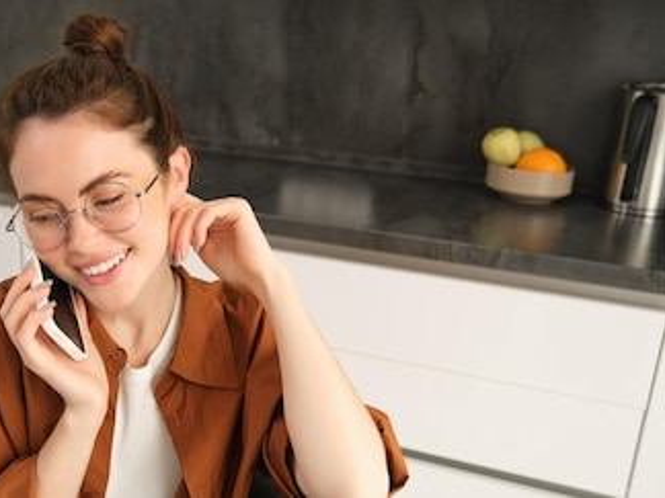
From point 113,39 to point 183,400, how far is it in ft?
1.41

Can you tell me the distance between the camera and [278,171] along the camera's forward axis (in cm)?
204

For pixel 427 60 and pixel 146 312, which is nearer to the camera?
pixel 146 312

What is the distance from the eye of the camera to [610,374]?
1.49 meters

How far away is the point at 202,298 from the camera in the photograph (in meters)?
1.09

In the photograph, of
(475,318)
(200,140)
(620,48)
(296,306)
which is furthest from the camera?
(200,140)

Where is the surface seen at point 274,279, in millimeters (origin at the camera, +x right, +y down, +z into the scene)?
(-66, 34, 972)

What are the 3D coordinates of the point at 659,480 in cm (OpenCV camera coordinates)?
(54, 39, 153)

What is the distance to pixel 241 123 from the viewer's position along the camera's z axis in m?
2.18

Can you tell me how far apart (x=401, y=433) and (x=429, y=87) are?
805 millimetres

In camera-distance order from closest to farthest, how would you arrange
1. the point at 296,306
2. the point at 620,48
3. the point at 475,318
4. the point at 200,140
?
1. the point at 296,306
2. the point at 475,318
3. the point at 620,48
4. the point at 200,140

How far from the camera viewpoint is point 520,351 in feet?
4.98

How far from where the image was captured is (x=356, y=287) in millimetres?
1574

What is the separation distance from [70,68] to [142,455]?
18.4 inches

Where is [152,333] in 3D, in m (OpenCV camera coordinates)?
(-0.22, 0.10, 1.06)

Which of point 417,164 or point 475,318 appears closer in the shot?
point 475,318

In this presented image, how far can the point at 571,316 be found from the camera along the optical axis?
1.48 m

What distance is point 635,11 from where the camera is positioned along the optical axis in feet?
6.05

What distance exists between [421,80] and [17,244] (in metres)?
0.97

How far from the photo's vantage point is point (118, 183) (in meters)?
0.89

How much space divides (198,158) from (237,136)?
13cm

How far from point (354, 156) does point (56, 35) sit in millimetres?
876

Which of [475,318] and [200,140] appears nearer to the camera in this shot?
[475,318]
